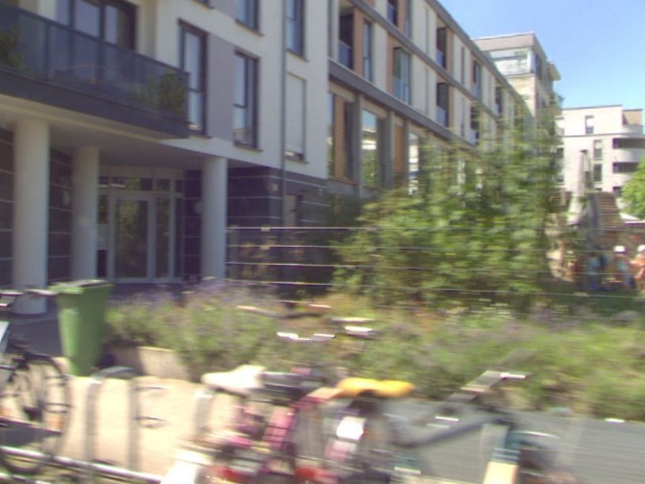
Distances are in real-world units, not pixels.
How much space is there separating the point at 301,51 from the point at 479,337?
53.8 ft

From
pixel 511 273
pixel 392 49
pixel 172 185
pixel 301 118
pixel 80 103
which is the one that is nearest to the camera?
pixel 511 273

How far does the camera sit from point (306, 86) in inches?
878

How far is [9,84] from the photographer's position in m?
10.4

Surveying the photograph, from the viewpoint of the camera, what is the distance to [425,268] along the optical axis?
924 centimetres

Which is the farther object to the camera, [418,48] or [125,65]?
[418,48]

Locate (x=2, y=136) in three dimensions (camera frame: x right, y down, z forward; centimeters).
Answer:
(-569, -179, 1311)

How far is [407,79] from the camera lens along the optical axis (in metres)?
36.0

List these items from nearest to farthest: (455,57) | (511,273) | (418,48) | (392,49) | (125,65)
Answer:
(511,273) → (125,65) → (392,49) → (418,48) → (455,57)

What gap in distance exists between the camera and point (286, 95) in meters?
21.0

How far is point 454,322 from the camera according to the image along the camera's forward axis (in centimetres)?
763

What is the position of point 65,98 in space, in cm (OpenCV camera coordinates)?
(-397, -214, 1150)

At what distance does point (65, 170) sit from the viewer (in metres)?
17.0

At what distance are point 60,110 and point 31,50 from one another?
52.1 inches

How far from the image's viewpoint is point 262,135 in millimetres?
19564

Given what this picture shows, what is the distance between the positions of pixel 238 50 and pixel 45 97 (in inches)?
318

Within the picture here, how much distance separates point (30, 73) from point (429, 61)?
29.4 metres

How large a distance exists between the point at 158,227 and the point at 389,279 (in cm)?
1379

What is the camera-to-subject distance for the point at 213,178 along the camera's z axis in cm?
1767

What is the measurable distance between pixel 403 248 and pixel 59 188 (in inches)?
417

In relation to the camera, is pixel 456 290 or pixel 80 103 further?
pixel 80 103

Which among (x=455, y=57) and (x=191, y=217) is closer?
(x=191, y=217)

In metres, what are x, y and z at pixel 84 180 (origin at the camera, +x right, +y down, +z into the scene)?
(-5.03, -1.24, 15.76)
